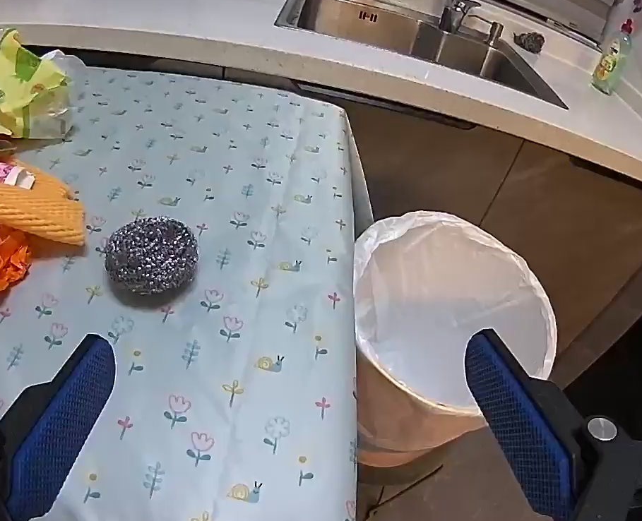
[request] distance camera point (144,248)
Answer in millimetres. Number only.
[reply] 305
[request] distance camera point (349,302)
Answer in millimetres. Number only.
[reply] 373
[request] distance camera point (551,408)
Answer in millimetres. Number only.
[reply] 80
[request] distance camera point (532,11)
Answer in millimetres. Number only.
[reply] 1027
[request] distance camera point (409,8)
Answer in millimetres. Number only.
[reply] 1000
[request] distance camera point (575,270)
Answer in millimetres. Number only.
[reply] 901
